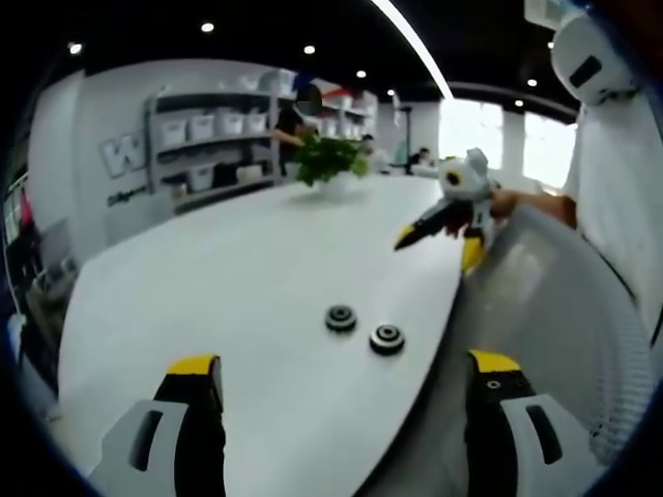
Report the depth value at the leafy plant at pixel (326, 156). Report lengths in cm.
84.2
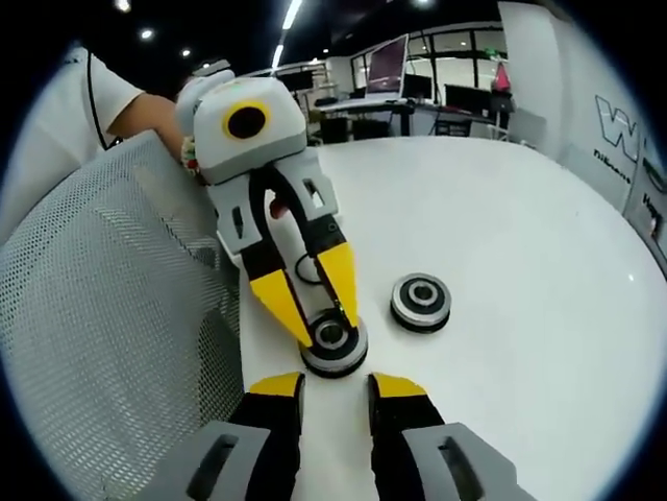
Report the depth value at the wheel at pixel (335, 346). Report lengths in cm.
11.9
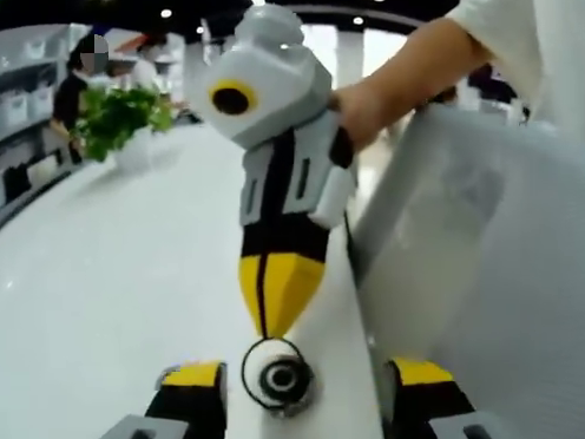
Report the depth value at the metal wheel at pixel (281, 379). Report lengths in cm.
13.6
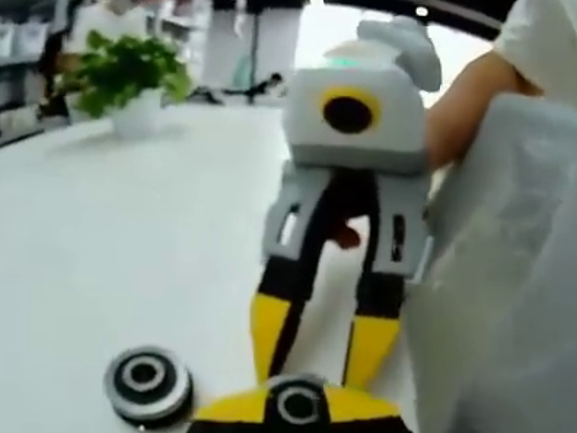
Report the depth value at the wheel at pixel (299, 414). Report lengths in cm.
10.6
